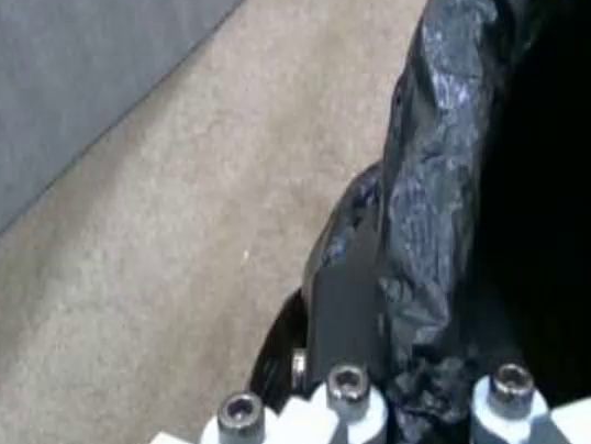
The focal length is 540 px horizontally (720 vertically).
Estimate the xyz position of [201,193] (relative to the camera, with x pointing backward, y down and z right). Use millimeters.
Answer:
(-558, -21, -93)

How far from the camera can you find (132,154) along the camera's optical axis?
584mm

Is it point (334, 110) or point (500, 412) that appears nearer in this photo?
point (500, 412)

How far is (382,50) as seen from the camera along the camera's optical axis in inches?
25.93

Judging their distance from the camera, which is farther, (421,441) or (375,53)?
(375,53)

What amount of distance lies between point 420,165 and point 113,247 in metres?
0.464

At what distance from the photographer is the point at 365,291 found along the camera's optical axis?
0.112 metres

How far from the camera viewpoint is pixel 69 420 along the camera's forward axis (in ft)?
1.458

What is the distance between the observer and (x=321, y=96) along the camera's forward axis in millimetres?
622

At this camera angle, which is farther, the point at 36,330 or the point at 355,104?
the point at 355,104

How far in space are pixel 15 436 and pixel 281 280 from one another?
0.235 metres

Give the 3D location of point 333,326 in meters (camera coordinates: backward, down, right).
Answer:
(-0.107, 0.016, 0.008)

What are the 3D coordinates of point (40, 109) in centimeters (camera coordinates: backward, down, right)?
(-51.5, -7.6, -23.1)

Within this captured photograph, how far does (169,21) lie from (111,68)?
0.079 metres

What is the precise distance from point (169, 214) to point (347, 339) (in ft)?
1.511

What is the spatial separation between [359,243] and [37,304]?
45.3 cm

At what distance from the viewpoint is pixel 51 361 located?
471 millimetres

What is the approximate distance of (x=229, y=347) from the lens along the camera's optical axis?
0.471 metres

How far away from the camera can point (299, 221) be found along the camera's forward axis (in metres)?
0.536

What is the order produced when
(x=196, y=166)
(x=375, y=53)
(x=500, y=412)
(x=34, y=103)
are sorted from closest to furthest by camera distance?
(x=500, y=412)
(x=34, y=103)
(x=196, y=166)
(x=375, y=53)

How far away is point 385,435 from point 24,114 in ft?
1.621

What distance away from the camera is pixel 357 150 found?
1.903 ft

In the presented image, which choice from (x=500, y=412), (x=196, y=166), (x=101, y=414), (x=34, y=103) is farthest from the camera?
(x=196, y=166)
